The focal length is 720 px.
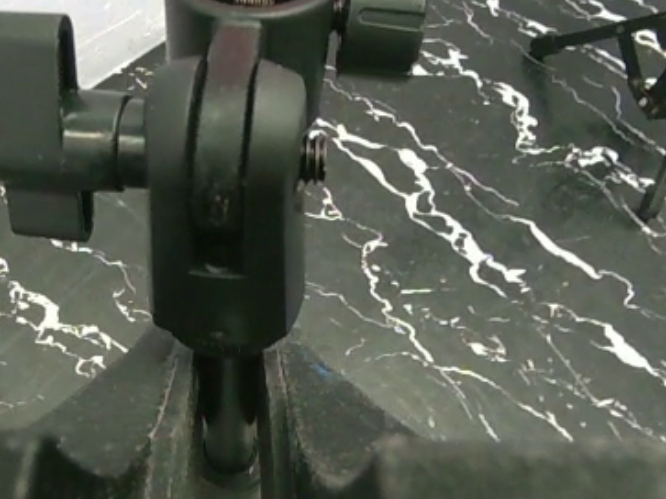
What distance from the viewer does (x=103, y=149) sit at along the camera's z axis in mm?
73

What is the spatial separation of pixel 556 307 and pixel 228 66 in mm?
383

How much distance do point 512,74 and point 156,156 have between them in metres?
0.503

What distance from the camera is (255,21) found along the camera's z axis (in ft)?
0.252

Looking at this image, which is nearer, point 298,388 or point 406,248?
point 298,388

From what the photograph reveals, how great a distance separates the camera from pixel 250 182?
0.071 meters

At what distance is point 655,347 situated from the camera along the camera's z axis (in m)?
0.425

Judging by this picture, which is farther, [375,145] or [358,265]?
[375,145]

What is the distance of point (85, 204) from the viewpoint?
82mm

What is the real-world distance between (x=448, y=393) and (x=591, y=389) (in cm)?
8.0

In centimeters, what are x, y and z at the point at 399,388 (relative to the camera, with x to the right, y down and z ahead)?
(3.2, 7.0, 37.5)

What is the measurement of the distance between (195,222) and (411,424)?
0.310m

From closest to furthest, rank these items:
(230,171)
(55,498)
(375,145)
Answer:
(55,498)
(230,171)
(375,145)

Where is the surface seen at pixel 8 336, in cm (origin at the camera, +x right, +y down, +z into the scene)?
(-16.1, 4.4, 34.2)

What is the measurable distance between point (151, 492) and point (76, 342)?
0.308 meters

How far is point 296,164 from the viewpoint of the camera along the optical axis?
0.074 meters

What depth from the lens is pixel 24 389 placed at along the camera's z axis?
32.9 cm

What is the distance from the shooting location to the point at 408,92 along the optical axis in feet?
1.650

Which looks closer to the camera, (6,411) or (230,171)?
(230,171)

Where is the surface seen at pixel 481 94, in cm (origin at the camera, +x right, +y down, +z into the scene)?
(10.3, -10.9, 51.7)

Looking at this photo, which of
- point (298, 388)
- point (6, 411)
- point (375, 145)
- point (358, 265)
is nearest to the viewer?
point (298, 388)

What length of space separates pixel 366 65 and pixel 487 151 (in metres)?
0.404

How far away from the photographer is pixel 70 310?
357 millimetres
